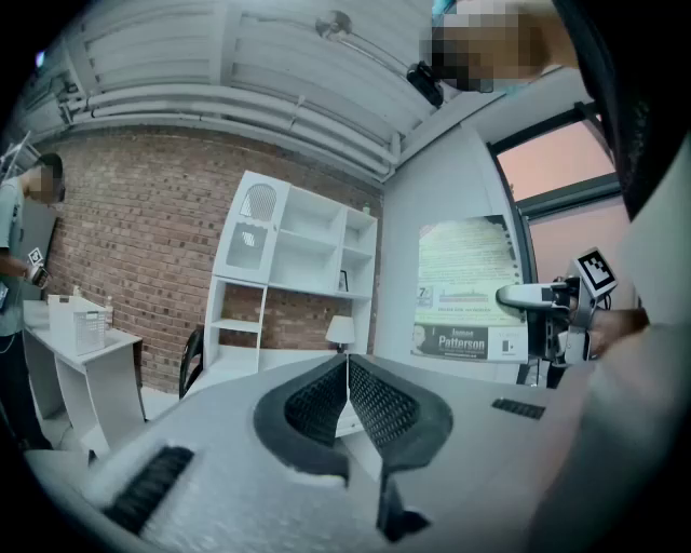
Camera-to-point [431, 322] range? Report lengths in mm. Roughly is fine. Format: JSON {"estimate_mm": 232}
Report the depth value at point [377, 191]. Report lengths in mm. Roughly is fine. Format: JSON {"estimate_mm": 1735}
What's the z-distance of point [293, 208] from the camera? Report lengths in mm. Roughly is fine. Format: JSON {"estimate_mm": 1173}
What's the straight distance from point [377, 191] over to point [293, 208]? Report lengths in mm. Roughly is fine. Format: JSON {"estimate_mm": 1053}
For this image, determine the depth of point [307, 291]. Report lengths in mm. Roughly is fine. Format: JSON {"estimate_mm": 962}
Work out how much farther point [339, 192] lies from the camera than point [300, 335] does. Report lengths in mm. Roughly is fine. Format: JSON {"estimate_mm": 318}
how far away is point [348, 305] from the camera in this shot
Report lengths in mm. Roughly is fine. Format: JSON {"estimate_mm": 1387}
